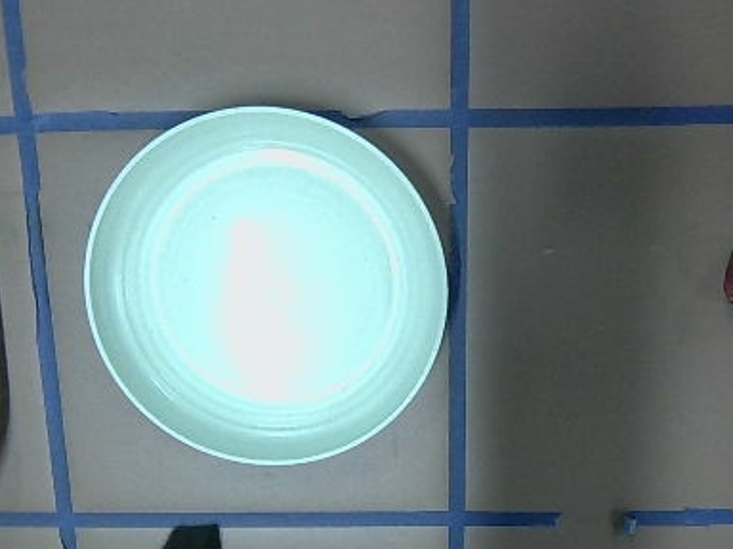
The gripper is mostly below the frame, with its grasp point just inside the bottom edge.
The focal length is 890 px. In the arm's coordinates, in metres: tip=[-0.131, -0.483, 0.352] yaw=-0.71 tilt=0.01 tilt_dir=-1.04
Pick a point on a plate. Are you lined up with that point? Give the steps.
Plate: at (268, 290)
Going straight down, the gripper lands at: (457, 271)
Gap right in the picture ~ -0.106 m
Gap up in the picture ~ -0.009 m
Picture right, in the arm's axes = (cos(yaw), sin(yaw)) = (cos(-0.71), sin(-0.71)) = (0.758, -0.652)
Picture up, in the arm's axes = (-sin(yaw), cos(yaw)) = (0.652, 0.758)
Move = gap right * picture right + gap up * picture up = -0.106 * (0.758, -0.652) + (-0.009) * (0.652, 0.758) = (-0.086, 0.062) m
Goal = tip + move = (-0.131, -0.483) + (-0.086, 0.062) = (-0.217, -0.421) m
Distance to move = sqrt((-0.086)**2 + 0.062**2) = 0.106 m
Lined up (within 0.02 m)? 0.106 >= 0.02, so no
